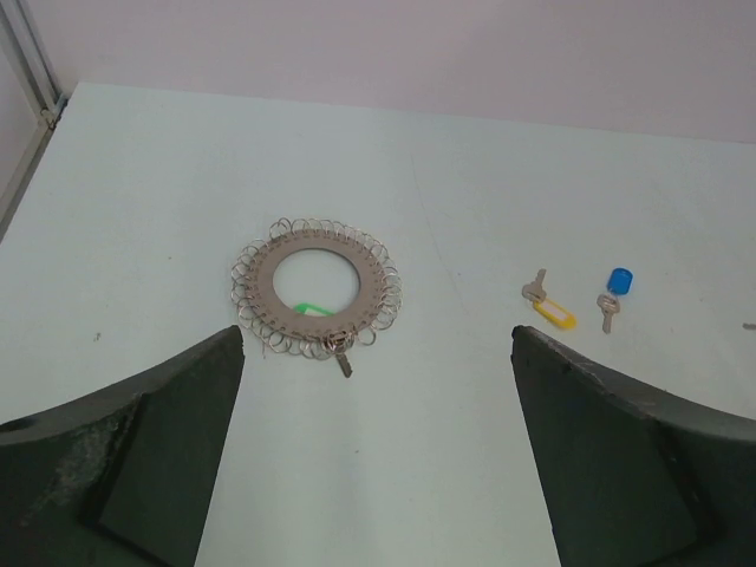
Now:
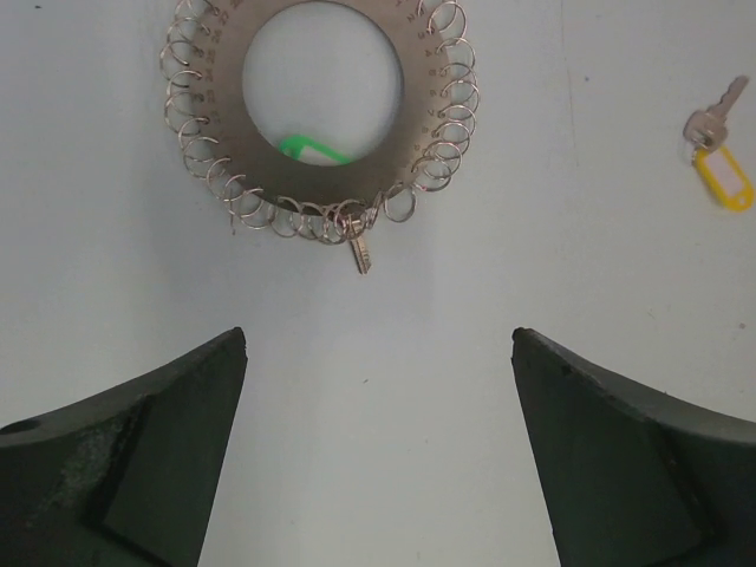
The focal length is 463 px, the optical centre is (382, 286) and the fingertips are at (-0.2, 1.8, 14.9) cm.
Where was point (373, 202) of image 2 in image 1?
[351, 330]
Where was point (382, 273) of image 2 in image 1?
[359, 376]
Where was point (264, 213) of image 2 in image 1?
[284, 345]
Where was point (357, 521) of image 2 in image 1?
out of view
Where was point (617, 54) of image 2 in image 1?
[472, 263]
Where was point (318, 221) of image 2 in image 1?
[317, 346]
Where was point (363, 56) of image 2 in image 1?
[337, 269]
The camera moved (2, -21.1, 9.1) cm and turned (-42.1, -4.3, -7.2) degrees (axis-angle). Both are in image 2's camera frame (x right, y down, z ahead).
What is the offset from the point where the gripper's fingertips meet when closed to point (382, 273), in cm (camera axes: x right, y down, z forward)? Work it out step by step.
Same point in image 1: (359, 376)
Lens distortion: small
Corrected for the turn = (359, 376) rotated by (42.1, 4.3, 7.2) degrees = (406, 6)
Parallax in y = 6 − 273 = -267 px
Pixels from centre = 6 − 286 = -280 px
Depth = (focal length × move down − pixels from centre × move ahead) / parallax = (463 × (-21.1) − (-280) × 9.1) / (-267) = (-9769.3 − (-2548)) / (-267) = -7221.3 / (-267) = 27.0 cm
Right of the camera = (x − centre x) × depth / focal length = (382 − 382) × 27.0 / 463 = 0.0 cm
Down from the camera = (y − centre y) × depth / focal length = (273 − 286) × 27.0 / 463 = -0.8 cm
Offset = (right, down, depth) − fingertips = (0.0, -0.8, 27.0) − (-0.2, 1.8, 14.9) = (0.2, -2.6, 12.1) cm
Between the fingers? no
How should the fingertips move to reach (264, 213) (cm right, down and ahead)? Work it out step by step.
Same point in image 1: (284, 345)
Lens distortion: small
Corrected for the turn = (284, 345) rotated by (42.1, 4.3, 7.2) degrees = (322, -48)
Parallax in y = -48 − 213 = -261 px
Pixels from centre = -48 − 286 = -334 px
Depth = (focal length × move down − pixels from centre × move ahead) / parallax = (463 × (-21.1) − (-334) × 9.1) / (-261) = (-9769.3 − (-3039.4)) / (-261) = -6729.9 / (-261) = 25.8 cm
Right of the camera = (x − centre x) × depth / focal length = (264 − 382) × 25.8 / 463 = -6.6 cm
Down from the camera = (y − centre y) × depth / focal length = (213 − 286) × 25.8 / 463 = -4.1 cm
Offset = (right, down, depth) − fingertips = (-6.6, -4.1, 25.8) − (-0.2, 1.8, 14.9) = (-6.4, -5.9, 10.9) cm
Between the fingers? no
